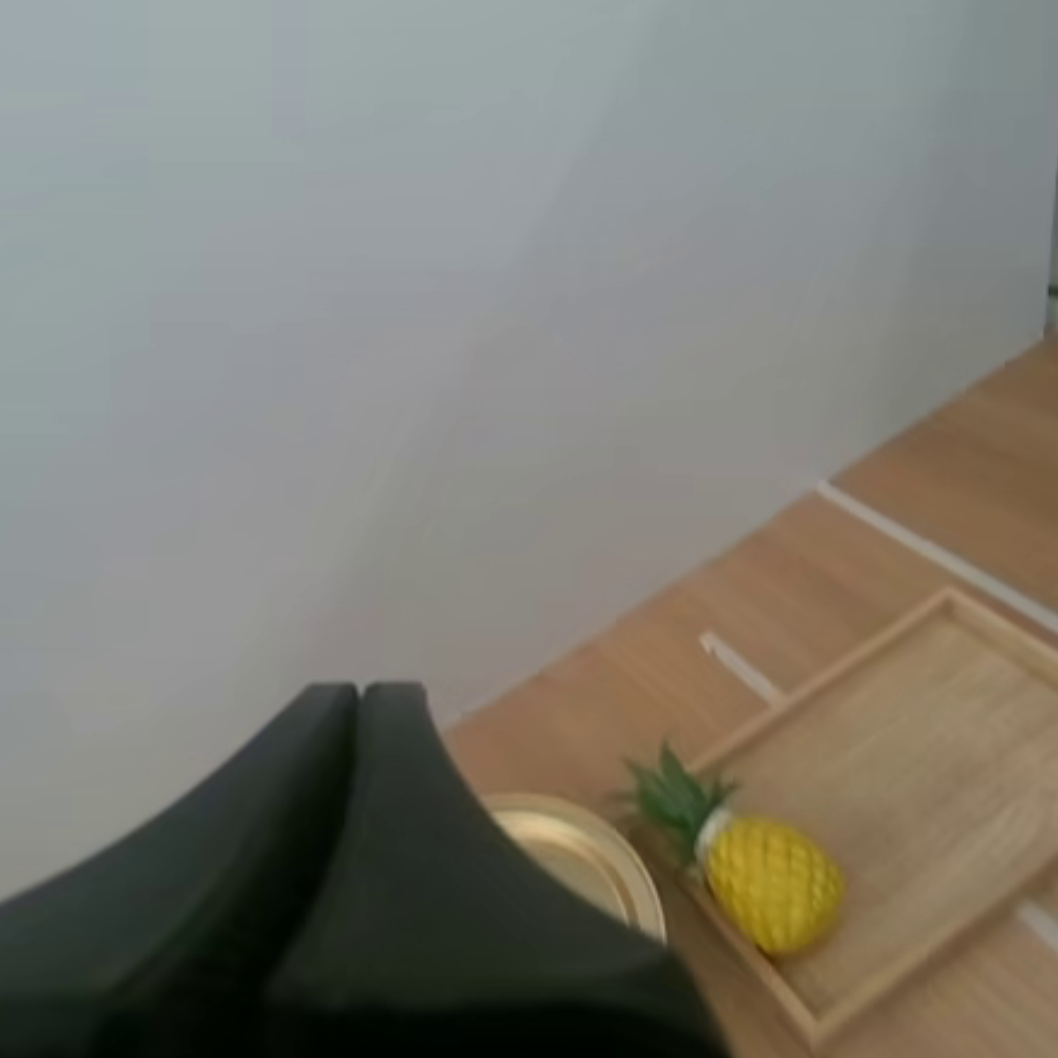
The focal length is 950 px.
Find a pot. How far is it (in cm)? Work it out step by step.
Location: (605, 852)
Edge pixels: (512, 794), (664, 916)
Size in the image = √((664 − 512)² + (916 − 794)²) = 195 px
True size ≈ 10.5 cm
Distance = focal length × true size / size in the image = 950 × 10.5 / 195 = 51.2 cm
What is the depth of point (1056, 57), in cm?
65.1
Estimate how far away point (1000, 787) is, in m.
0.515
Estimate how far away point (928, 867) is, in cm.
49.5
